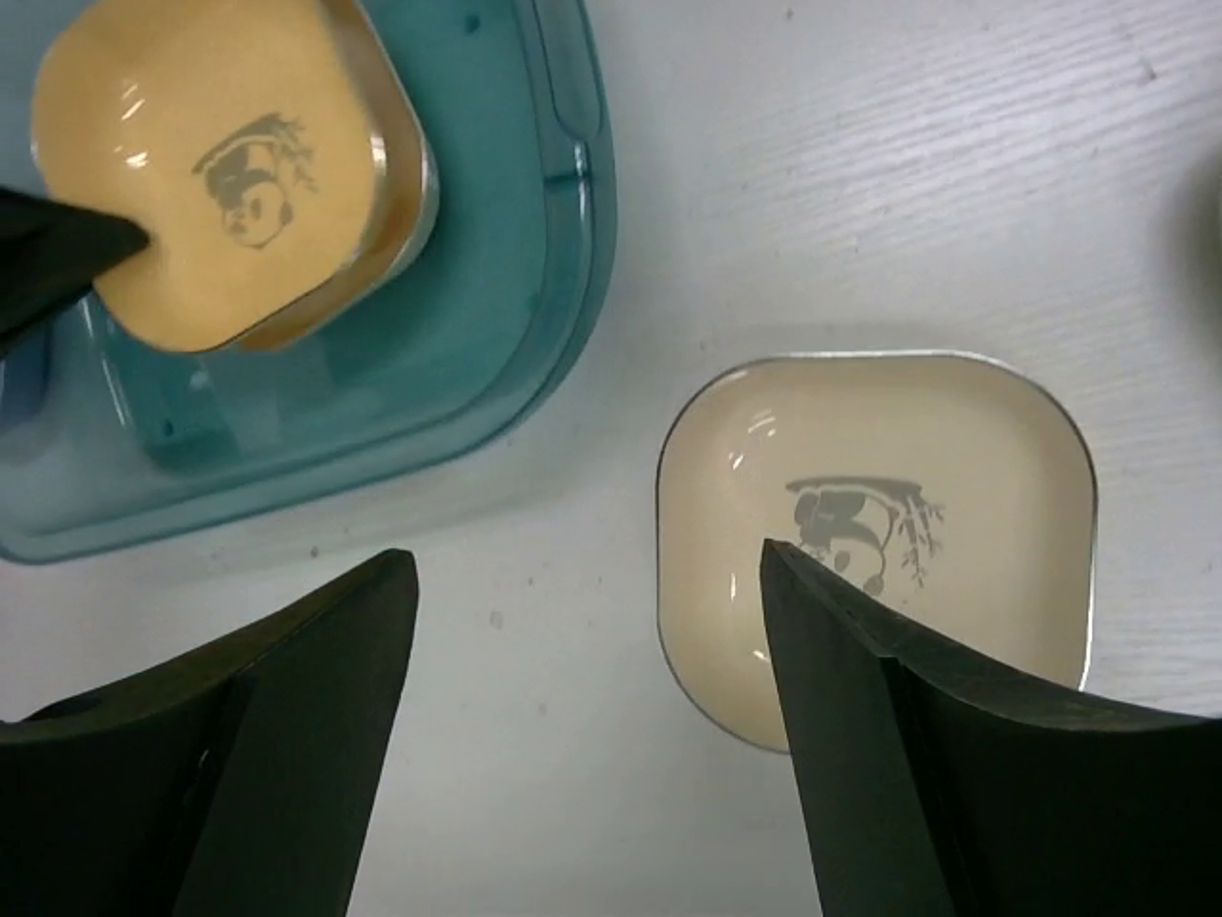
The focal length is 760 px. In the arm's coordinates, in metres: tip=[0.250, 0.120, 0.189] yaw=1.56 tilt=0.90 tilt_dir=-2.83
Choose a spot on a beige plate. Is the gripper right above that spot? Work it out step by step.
Beige plate: at (930, 476)
Where the gripper would land: (756, 495)
Error right in the picture ≈ 0.065 m
Error up in the picture ≈ 0.009 m
Picture right, in the arm's axes = (cos(yaw), sin(yaw)) = (cos(1.56), sin(1.56)) = (0.011, 1.000)
Picture up, in the arm's axes = (-sin(yaw), cos(yaw)) = (-1.000, 0.011)
Move = error right × picture right + error up × picture up = 0.065 × (0.011, 1.000) + 0.009 × (-1.000, 0.011) = (-0.008, 0.065) m
Goal = tip + move = (0.250, 0.120) + (-0.008, 0.065) = (0.242, 0.185) m
Distance to move = √((-0.008)² + 0.065²) = 0.065 m
Lined up (within 0.02 m)? 0.065 ≥ 0.02, so no
